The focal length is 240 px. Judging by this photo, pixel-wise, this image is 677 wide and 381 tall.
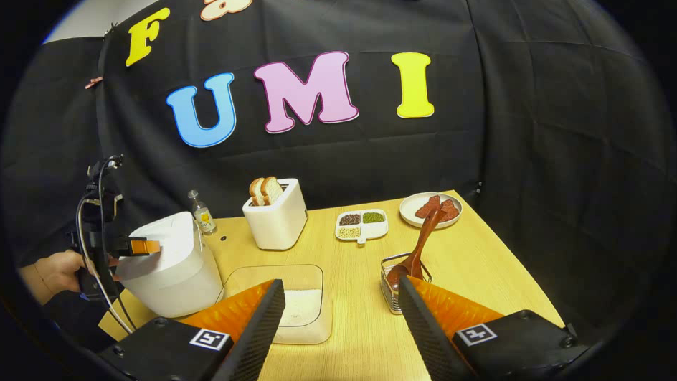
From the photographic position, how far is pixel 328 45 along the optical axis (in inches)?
27.47

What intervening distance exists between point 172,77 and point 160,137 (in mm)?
306

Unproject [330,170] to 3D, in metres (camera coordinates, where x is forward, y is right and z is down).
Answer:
(0.914, -0.030, -0.090)

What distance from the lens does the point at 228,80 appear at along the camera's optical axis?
724 mm

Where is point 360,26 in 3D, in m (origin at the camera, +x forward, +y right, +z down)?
(0.667, 0.084, -0.703)

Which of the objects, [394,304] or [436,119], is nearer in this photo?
[394,304]

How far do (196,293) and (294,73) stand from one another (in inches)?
33.05

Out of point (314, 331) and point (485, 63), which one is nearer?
point (314, 331)

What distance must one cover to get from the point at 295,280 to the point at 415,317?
0.412 meters

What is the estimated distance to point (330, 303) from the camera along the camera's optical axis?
41.4 cm

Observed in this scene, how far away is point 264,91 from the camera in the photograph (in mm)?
760

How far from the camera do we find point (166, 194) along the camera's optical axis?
84.8 centimetres

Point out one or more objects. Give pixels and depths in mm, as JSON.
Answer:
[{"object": "counter", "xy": [366, 347], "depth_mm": 319}]

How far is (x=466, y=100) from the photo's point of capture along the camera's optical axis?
80.9 cm

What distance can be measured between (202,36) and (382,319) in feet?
3.974

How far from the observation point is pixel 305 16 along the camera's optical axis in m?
0.633

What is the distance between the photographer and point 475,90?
2.589 ft

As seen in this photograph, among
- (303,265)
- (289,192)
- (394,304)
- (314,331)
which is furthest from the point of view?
(289,192)
